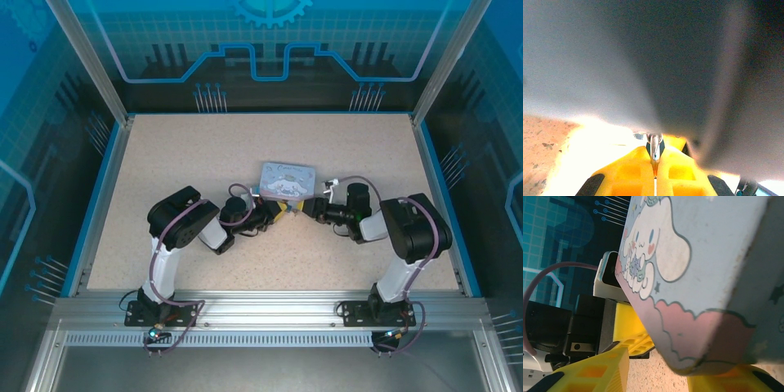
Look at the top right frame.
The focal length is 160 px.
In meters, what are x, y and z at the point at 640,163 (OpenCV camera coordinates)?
(-0.006, 0.030, 0.071)

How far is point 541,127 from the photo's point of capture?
68mm

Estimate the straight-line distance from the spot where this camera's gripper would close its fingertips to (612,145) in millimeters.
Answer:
62

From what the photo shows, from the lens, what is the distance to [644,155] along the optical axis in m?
0.079

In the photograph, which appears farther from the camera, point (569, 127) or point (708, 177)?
point (569, 127)

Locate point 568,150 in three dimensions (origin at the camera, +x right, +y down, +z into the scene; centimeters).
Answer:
(-4.6, 2.9, 8.6)

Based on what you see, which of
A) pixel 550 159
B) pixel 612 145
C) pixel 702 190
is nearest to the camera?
pixel 702 190

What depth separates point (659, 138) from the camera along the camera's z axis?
0.269ft

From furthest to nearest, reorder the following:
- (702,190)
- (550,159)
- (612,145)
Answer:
1. (612,145)
2. (550,159)
3. (702,190)

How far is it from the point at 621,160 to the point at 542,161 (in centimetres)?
3.5

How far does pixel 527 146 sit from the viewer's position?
6.3 centimetres

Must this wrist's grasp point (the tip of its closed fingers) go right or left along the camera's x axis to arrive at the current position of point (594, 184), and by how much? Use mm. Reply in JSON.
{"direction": "left", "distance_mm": 22}

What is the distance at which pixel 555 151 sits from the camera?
0.078m

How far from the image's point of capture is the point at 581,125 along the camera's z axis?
0.095m

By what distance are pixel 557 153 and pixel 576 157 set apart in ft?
0.057

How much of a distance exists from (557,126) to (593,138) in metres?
0.035

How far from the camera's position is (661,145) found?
84 millimetres

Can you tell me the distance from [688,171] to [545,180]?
66 millimetres

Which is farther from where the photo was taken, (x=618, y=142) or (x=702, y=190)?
(x=618, y=142)

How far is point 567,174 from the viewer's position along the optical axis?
0.086 metres

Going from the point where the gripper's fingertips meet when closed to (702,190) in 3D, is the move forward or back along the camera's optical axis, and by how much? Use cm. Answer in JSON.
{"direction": "back", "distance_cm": 3.9}

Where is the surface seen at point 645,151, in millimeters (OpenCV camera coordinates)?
(-4, 28, 83)

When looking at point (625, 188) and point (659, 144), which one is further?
point (659, 144)

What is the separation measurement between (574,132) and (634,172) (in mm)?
43

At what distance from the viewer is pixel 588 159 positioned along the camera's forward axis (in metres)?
0.106

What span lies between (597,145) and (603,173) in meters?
0.056

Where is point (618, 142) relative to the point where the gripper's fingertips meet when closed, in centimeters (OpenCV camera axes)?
(-3.5, 0.9, 5.9)
